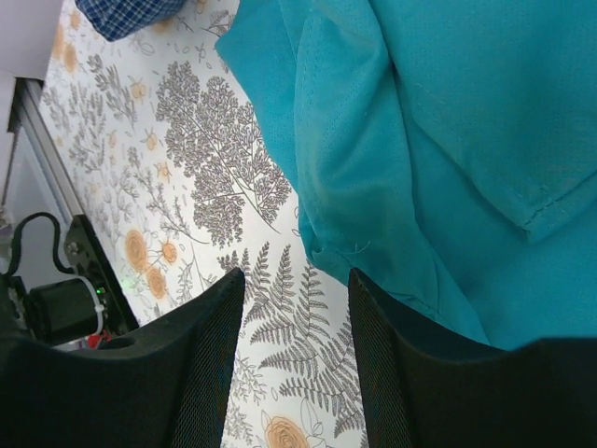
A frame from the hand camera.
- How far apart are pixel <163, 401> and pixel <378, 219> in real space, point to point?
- Estimated: 11.5 centimetres.
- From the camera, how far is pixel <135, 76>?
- Pixel <135, 76> sits about 30.6 centimetres away.
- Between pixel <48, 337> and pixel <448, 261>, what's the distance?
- Roughly 35.7 centimetres.
